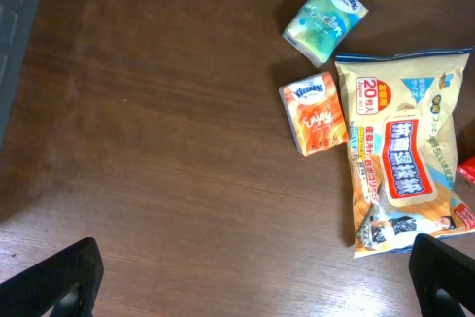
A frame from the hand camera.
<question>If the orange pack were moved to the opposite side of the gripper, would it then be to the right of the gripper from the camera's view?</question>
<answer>no</answer>
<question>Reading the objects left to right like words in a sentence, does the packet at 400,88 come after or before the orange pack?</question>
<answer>after</answer>
